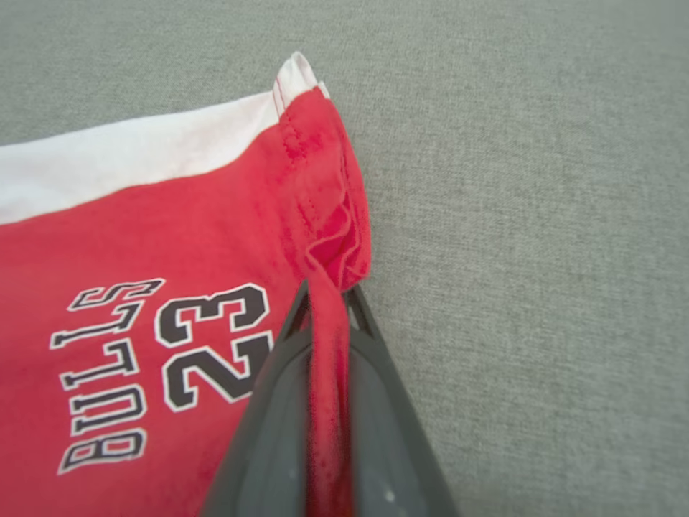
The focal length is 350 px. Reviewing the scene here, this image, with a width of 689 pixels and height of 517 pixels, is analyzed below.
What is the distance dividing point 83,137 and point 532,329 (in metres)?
0.185

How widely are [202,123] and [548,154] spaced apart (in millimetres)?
140

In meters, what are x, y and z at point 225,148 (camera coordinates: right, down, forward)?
(-0.047, -0.043, 0.136)

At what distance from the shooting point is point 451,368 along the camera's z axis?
0.113m

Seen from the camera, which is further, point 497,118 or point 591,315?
point 497,118

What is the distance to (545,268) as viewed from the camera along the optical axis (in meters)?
0.127

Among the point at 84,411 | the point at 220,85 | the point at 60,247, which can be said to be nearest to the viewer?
the point at 84,411

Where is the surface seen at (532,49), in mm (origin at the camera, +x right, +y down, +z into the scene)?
(92, -103, 179)

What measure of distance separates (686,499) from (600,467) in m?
0.025

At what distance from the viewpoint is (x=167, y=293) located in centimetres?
10.5

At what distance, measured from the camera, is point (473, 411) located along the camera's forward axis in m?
0.108

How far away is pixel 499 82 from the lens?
167 mm

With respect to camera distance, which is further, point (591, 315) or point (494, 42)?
point (494, 42)

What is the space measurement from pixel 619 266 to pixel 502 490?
84mm

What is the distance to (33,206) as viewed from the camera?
124mm

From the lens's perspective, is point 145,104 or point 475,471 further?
point 145,104

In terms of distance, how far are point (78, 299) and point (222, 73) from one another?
0.418ft

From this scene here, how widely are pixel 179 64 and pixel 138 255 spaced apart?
11.8cm

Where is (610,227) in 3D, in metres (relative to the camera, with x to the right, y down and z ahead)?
(0.096, -0.011, 0.134)

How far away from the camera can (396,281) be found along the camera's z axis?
0.124m

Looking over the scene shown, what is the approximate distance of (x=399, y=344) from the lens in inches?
4.56

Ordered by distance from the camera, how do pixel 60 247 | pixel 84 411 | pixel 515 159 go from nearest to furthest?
pixel 84 411 < pixel 60 247 < pixel 515 159

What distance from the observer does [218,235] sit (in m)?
0.117
